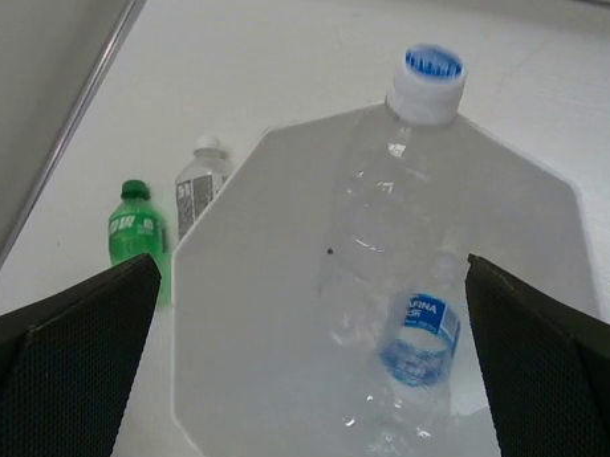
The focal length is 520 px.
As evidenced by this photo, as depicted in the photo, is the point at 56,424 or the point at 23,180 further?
the point at 23,180

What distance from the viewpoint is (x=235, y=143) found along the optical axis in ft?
2.106

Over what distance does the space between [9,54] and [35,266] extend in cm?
29.6

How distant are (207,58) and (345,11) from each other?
19.6 centimetres

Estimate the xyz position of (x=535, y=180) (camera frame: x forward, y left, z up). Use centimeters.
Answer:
(23.1, -10.5, 2.2)

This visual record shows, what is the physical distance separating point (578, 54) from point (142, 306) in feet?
1.700

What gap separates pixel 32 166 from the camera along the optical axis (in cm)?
82.8

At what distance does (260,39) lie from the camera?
0.661 metres

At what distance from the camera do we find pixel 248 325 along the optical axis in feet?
1.054

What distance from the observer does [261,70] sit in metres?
0.649

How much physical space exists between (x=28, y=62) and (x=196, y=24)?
257 millimetres

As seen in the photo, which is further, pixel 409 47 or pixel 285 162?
pixel 409 47

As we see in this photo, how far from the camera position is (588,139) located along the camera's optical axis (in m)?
0.481

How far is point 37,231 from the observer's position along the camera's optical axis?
747 millimetres

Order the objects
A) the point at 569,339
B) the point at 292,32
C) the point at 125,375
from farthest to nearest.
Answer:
the point at 292,32, the point at 125,375, the point at 569,339

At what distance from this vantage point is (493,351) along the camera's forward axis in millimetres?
124

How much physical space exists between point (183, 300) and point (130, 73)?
554 millimetres

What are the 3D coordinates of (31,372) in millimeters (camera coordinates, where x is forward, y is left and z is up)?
(92, 47, -25)

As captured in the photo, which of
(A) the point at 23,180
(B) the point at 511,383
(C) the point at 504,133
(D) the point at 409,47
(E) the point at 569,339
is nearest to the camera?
(E) the point at 569,339

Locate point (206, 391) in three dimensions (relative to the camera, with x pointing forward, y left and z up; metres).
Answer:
(0.287, 0.053, -0.088)

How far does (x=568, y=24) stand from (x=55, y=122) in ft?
2.421

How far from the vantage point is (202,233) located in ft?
0.957
